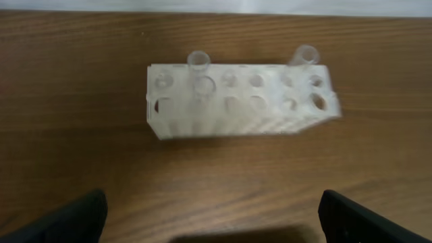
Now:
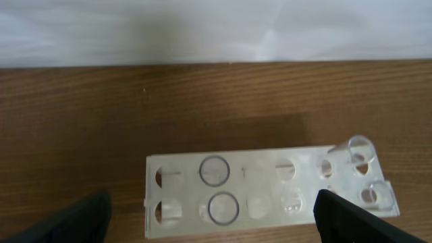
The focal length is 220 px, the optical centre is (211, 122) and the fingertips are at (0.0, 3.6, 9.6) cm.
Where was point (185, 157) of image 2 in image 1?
[178, 67]
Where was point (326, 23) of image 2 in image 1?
out of view
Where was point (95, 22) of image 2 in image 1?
out of view
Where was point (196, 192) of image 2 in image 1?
[186, 93]
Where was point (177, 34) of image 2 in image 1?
out of view
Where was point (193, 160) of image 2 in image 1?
[184, 69]
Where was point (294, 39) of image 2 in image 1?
out of view
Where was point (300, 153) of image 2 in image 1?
[268, 70]
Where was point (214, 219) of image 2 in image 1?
[199, 112]
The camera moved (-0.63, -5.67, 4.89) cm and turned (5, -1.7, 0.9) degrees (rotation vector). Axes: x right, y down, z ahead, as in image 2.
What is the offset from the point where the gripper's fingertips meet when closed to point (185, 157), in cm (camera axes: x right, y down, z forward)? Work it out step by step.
In image 1: (178, 67)
Lens distortion: small
With the camera's turn undone = (178, 67) rotated by (-5, 1.7, -0.9) degrees = (184, 88)
Shift in y = 88 - 157 = -69 px
Pixels from centre = 88 - 122 = -34 px
Depth = (focal length × move down - pixels from centre × move ahead) / shift = (220 × (-5.67) - (-34) × 4.89) / (-69) = (-1247.4 - (-166.26)) / (-69) = -1081.14 / (-69) = 15.7 cm
Right of the camera = (x - centre x) × depth / focal length = (185 - 211) × 15.7 / 220 = -1.9 cm
Down from the camera = (y - centre y) × depth / focal length = (157 - 122) × 15.7 / 220 = 2.5 cm
Offset = (right, down, depth) - fingertips = (-1.9, 2.5, 15.7) - (0.0, 3.6, 9.6) = (-1.9, -1.1, 6.1) cm
Between the fingers? no
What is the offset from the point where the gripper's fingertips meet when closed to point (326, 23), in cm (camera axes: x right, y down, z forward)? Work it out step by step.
In image 1: out of view, so can't triangulate
Depth ≈ 25.0 cm
Right of the camera ≈ 13.3 cm
Down from the camera ≈ -11.4 cm
Offset = (right, down, depth) - fingertips = (13.3, -11.4, 25.0) - (0.0, 3.6, 9.6) = (13.3, -15.0, 15.4) cm
Between the fingers? no
